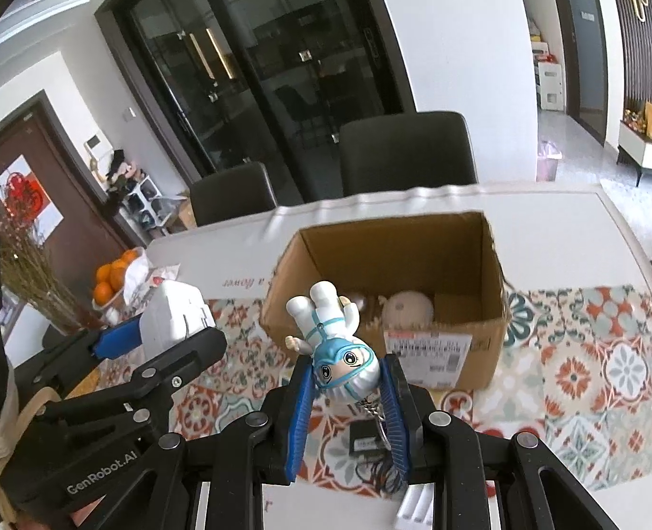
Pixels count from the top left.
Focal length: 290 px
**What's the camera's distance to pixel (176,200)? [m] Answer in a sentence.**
Pixel (176,200) appears at a camera distance of 1.922 metres.

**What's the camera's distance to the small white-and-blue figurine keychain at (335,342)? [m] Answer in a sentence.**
The small white-and-blue figurine keychain at (335,342) appears at a camera distance of 0.111 metres.

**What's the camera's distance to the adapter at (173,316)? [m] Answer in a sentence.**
The adapter at (173,316) appears at a camera distance of 0.133 metres.

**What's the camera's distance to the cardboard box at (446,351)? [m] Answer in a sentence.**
The cardboard box at (446,351) appears at a camera distance of 0.237 metres.

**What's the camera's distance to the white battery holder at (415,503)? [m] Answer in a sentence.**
The white battery holder at (415,503) appears at a camera distance of 0.226 metres.

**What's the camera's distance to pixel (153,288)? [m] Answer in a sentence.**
Pixel (153,288) appears at a camera distance of 0.669 metres.

